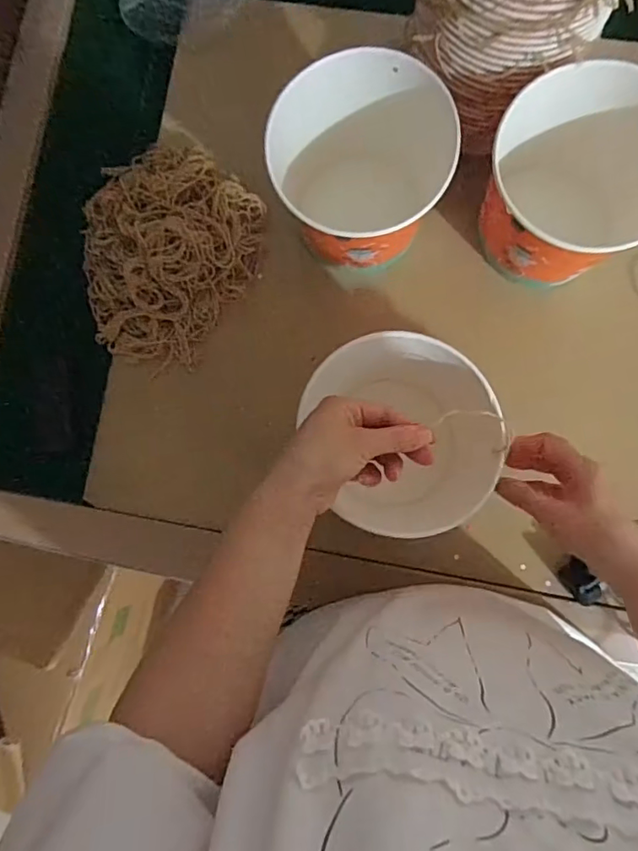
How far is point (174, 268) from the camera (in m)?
0.521
